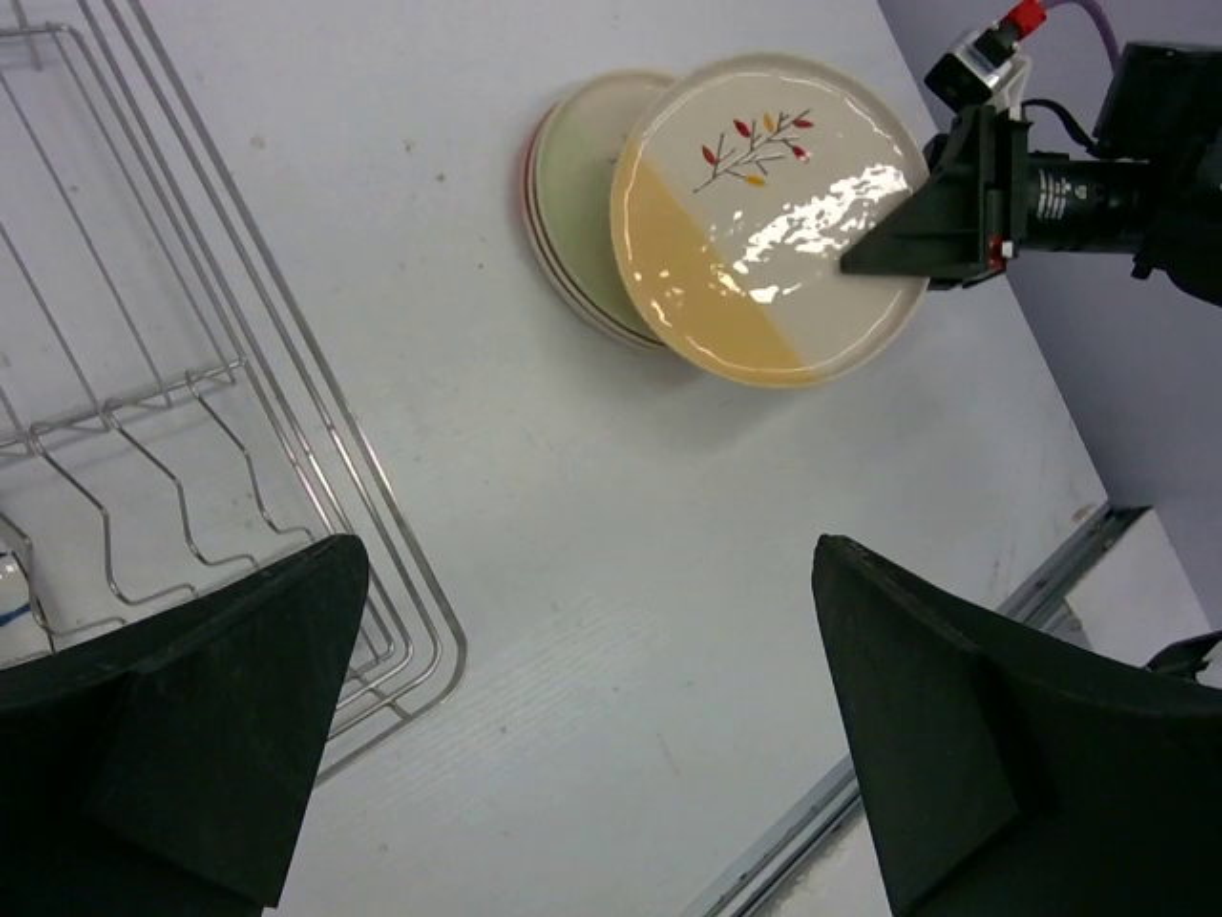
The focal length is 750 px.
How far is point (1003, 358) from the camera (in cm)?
72.1
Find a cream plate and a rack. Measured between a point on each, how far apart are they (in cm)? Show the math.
Cream plate: pixel (766, 161), depth ~ 45.8 cm
Rack: pixel (184, 444), depth ~ 38.3 cm
Offset across the image ~ 36.2 cm
Depth offset = 45.8 - 38.3 = 7.5 cm
Total distance = sqrt(offset across the image**2 + depth offset**2) = sqrt(36.2**2 + 7.5**2) = 37.0 cm
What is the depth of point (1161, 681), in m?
0.074
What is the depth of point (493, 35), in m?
0.516
